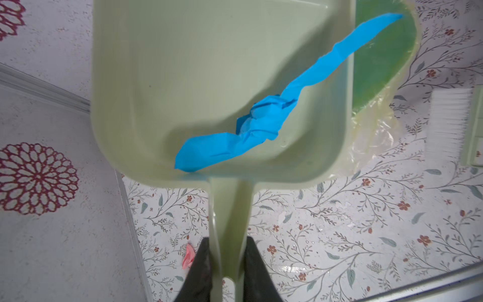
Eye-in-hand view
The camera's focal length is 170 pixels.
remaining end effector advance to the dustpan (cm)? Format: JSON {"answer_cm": 5.0}
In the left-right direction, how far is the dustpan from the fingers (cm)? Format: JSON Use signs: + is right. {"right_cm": -2.1}
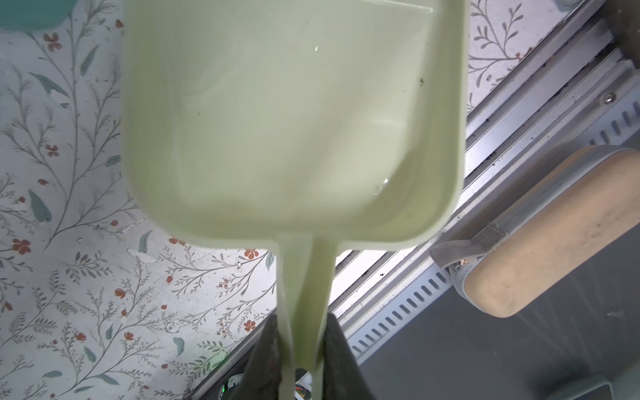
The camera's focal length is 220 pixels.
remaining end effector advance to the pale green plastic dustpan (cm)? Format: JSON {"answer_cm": 4.8}
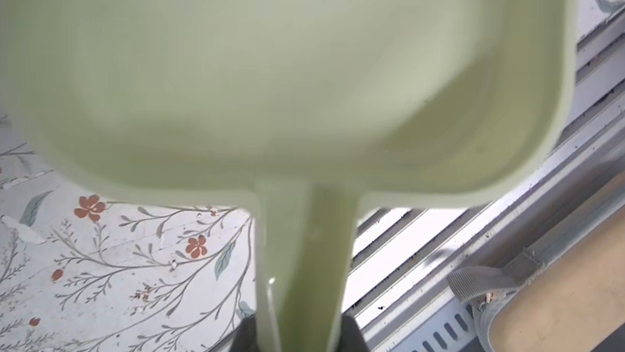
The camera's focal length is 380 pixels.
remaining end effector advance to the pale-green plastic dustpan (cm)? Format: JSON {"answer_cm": 4.2}
